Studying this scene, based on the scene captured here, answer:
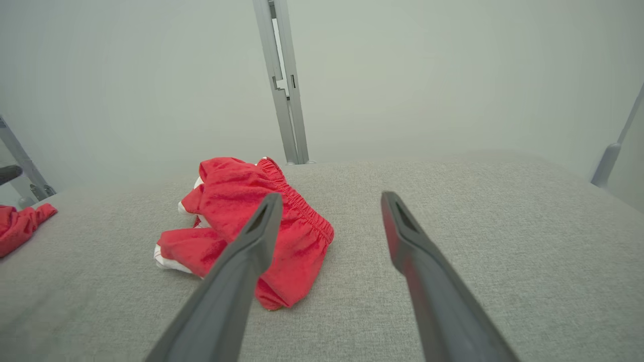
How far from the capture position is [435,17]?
59.3 cm

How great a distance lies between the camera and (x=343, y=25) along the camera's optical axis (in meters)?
0.62

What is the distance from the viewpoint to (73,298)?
25.3 centimetres

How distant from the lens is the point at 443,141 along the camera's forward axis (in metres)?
0.74

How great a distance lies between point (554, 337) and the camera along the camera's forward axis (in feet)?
0.59

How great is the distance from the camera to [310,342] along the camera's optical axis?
19.8 cm

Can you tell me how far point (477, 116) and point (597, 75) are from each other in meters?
0.32

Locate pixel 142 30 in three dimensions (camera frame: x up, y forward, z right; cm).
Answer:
(40.4, 64.8, -48.3)

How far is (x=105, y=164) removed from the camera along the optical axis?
0.86 m

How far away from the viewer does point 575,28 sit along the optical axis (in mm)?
577

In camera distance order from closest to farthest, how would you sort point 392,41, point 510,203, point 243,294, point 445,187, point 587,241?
point 243,294, point 587,241, point 510,203, point 445,187, point 392,41

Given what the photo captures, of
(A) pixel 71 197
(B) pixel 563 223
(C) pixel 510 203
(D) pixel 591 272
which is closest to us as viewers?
(D) pixel 591 272

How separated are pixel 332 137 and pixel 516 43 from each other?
52.9cm

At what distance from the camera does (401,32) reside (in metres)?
0.61

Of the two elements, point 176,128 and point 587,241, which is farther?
point 176,128

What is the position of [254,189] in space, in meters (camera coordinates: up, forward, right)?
(-0.009, 0.225, -0.061)

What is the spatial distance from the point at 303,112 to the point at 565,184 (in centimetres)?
59.7

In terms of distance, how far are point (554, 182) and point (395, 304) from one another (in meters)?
0.32

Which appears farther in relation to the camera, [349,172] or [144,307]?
[349,172]

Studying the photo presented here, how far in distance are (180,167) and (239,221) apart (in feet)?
2.51

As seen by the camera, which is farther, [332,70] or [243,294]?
[332,70]

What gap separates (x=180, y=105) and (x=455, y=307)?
861 millimetres

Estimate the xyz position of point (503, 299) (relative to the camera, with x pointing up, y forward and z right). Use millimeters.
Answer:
(-104, 210, 158)
